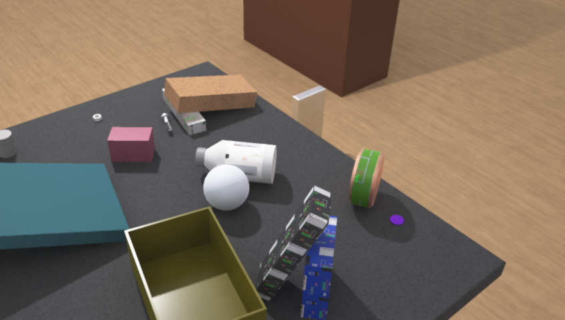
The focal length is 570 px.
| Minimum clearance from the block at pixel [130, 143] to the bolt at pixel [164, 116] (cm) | 4.3 cm |
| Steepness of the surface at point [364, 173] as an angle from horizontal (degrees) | 43 deg |
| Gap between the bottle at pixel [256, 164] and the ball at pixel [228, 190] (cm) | 0.6 cm |
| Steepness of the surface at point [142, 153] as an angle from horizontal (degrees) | 90 deg |
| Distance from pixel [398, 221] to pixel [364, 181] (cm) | 8.5 cm |
